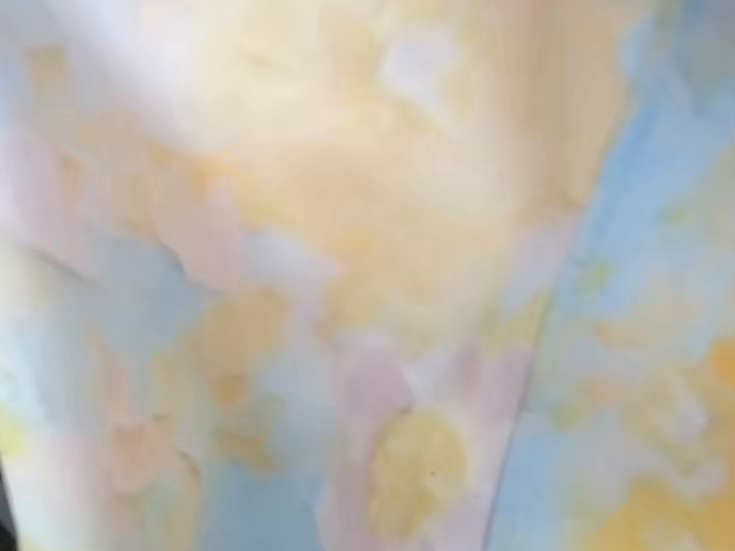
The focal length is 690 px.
The camera sees the surface at column 694, row 292 at a depth of 5.9 inches.
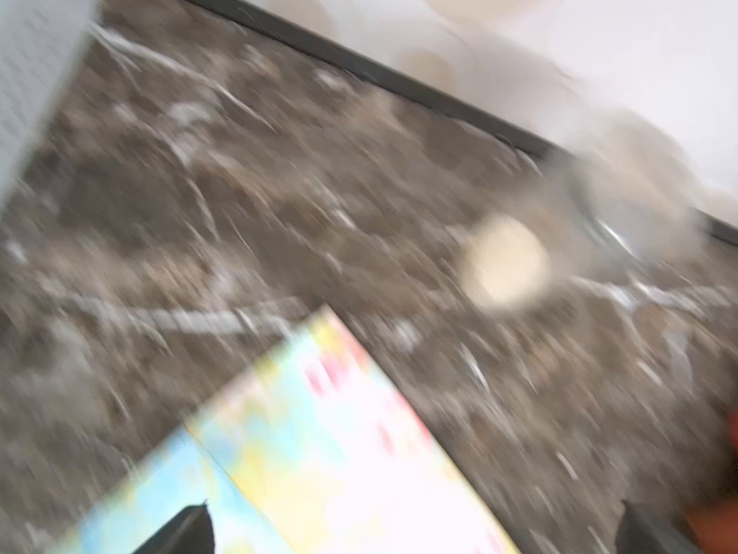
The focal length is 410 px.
The camera sees the surface at column 402, row 506 at a depth of 10.8 inches.
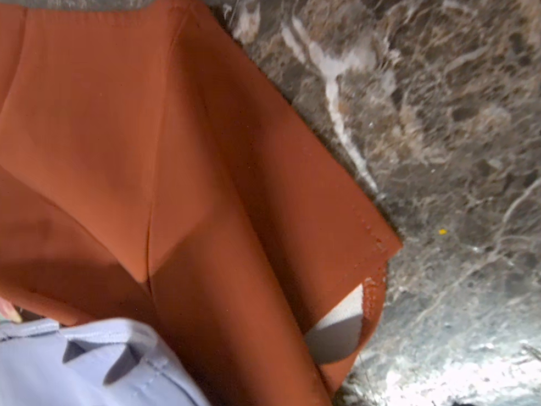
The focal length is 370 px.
The camera sees the surface at column 78, row 96 at a depth of 7.3 inches.
